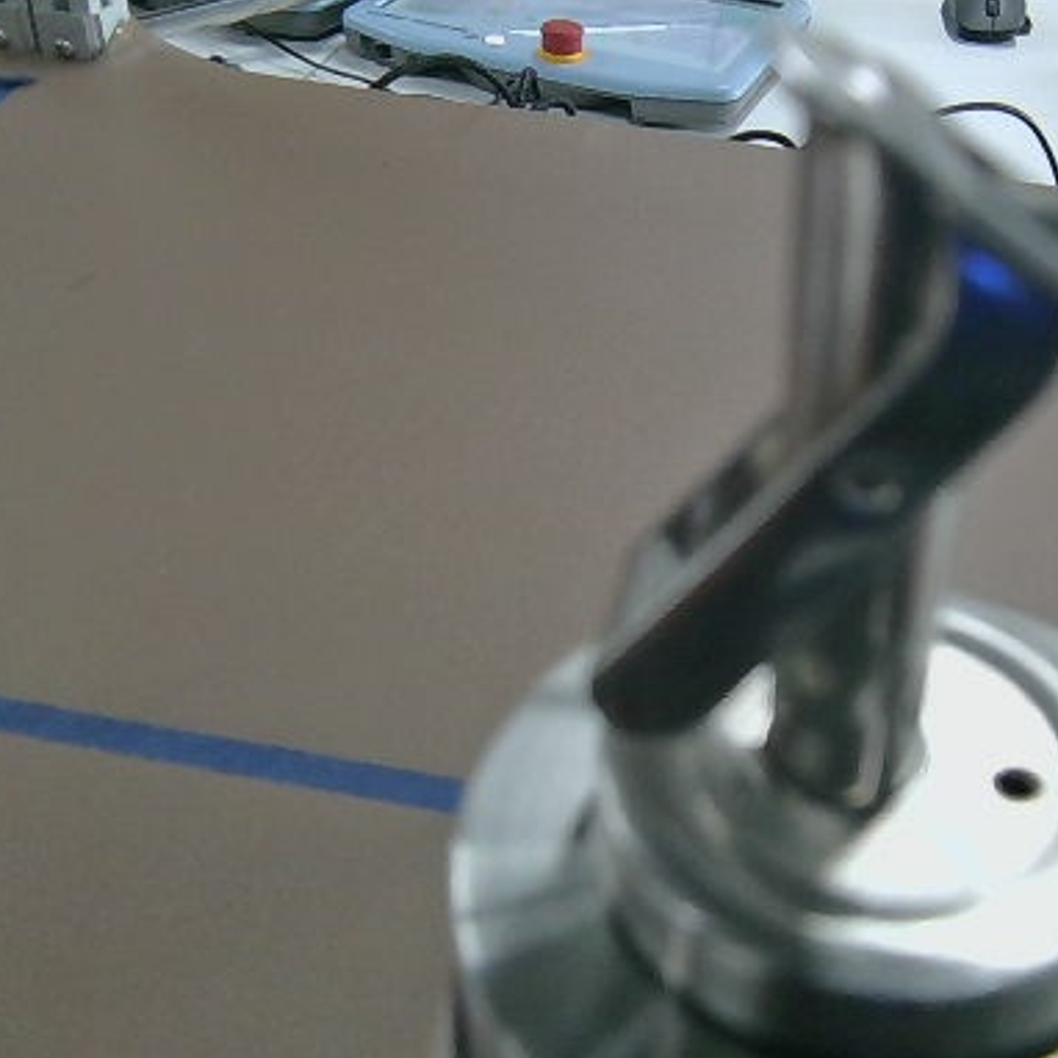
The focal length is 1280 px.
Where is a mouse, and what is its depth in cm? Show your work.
Position in the image: (987, 1)
Opposite edges: (943, 6), (1026, 6)
Apparent span = 1026 - 943 = 83 px
Actual span ≈ 6.7 cm
Depth = focal length * actual span / apparent span = 1280 * 6.7 / 83 = 103.3 cm
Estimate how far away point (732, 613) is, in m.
0.120
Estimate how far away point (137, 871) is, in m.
0.281
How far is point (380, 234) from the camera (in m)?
0.513
